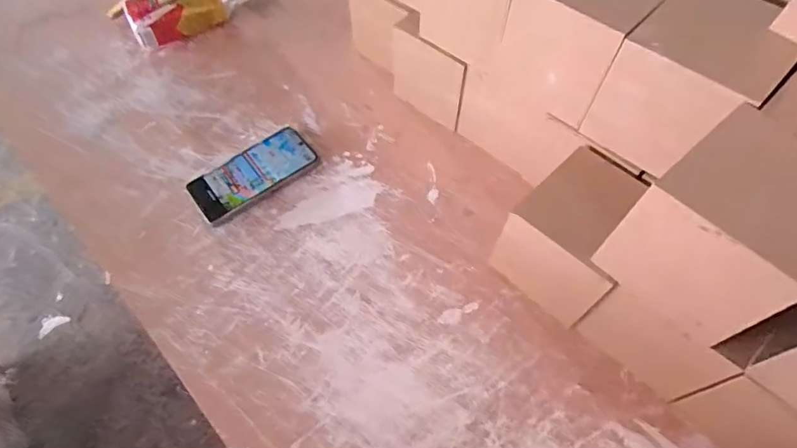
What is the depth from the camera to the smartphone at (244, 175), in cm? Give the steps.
Opposite edges: (198, 207), (308, 142)
Actual size across the line of sight ≈ 16.1 cm
Apparent size = sqrt((308 - 198)^2 + (207 - 142)^2) = 128 px
Focal length ≈ 490 px
Distance = focal length * actual size / apparent size = 490 * 16.1 / 128 = 61.6 cm
